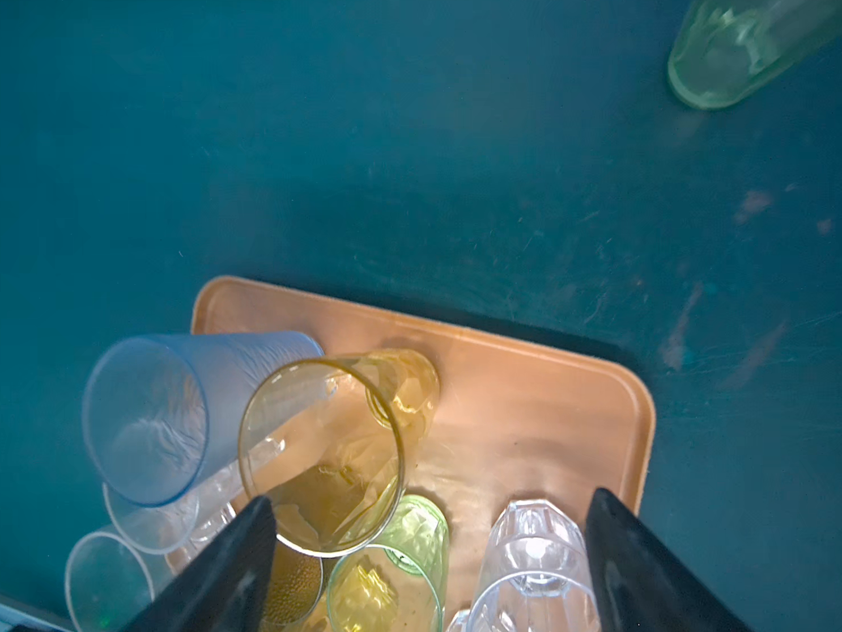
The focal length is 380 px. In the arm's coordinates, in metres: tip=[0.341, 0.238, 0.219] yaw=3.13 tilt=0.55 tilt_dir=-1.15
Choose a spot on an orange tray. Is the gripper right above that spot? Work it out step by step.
Orange tray: at (544, 424)
Where the gripper would land: (484, 372)
Gap right in the image: about 0.043 m
Gap up in the image: about -0.034 m
Image right, in the arm's axes = (cos(yaw), sin(yaw)) = (cos(3.13), sin(3.13)) = (-1.000, 0.012)
Image up, in the arm's axes = (-sin(yaw), cos(yaw)) = (-0.012, -1.000)
Move = gap right * image right + gap up * image up = 0.043 * (-1.000, 0.012) + (-0.034) * (-0.012, -1.000) = (-0.043, 0.035) m
Goal = tip + move = (0.341, 0.238) + (-0.043, 0.035) = (0.298, 0.273) m
Length of the move = sqrt((-0.043)^2 + 0.035^2) = 0.055 m
Lined up (within 0.02 m)? 0.055 >= 0.02, so no
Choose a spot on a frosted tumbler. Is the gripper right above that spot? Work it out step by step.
Frosted tumbler: at (193, 367)
Where the gripper would land: (484, 372)
Gap right in the image: about -0.134 m
Gap up in the image: about 0.019 m
Image right, in the arm's axes = (cos(yaw), sin(yaw)) = (cos(3.13), sin(3.13)) = (-1.000, 0.012)
Image up, in the arm's axes = (-sin(yaw), cos(yaw)) = (-0.012, -1.000)
Move = gap right * image right + gap up * image up = -0.134 * (-1.000, 0.012) + 0.019 * (-0.012, -1.000) = (0.134, -0.021) m
Goal = tip + move = (0.341, 0.238) + (0.134, -0.021) = (0.475, 0.217) m
Length of the move = sqrt(0.134^2 + (-0.021)^2) = 0.136 m
Lined up (within 0.02 m)? 0.136 >= 0.02, so no
